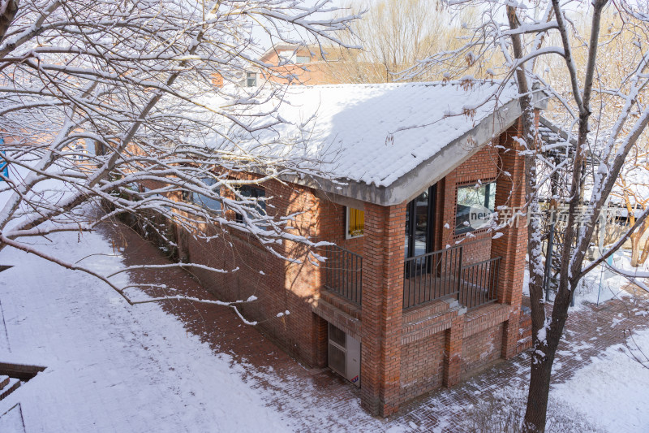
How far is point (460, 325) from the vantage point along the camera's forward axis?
8023mm

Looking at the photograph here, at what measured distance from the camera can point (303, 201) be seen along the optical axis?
27.7 ft

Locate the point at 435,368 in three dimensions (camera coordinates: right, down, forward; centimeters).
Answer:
(198, 272, 812)

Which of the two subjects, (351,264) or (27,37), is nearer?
(27,37)

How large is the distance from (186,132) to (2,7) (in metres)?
3.34

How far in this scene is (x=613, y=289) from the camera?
1310 centimetres

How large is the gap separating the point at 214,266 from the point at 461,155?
7.59 metres

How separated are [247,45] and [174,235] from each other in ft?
36.4

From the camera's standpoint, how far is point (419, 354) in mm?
7809

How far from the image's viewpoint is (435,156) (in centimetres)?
654

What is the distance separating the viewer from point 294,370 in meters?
8.79

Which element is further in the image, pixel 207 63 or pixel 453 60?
pixel 453 60

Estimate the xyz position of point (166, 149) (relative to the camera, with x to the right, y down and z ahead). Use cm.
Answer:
(-197, -83, 566)

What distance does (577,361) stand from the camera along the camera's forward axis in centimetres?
916

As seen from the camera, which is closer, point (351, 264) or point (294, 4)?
point (294, 4)

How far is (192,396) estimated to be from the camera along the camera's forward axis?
8.01m

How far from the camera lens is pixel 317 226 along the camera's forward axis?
828 cm

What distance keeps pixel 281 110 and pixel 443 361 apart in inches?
290

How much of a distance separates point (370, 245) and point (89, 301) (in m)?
8.66

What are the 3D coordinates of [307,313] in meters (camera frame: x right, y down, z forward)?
(-0.32, 1.86, 8.71)

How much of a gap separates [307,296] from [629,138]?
5.69 meters

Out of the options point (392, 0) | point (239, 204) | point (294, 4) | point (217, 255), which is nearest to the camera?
point (294, 4)

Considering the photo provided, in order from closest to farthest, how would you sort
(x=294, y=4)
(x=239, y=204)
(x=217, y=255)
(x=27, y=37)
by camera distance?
(x=27, y=37)
(x=294, y=4)
(x=239, y=204)
(x=217, y=255)
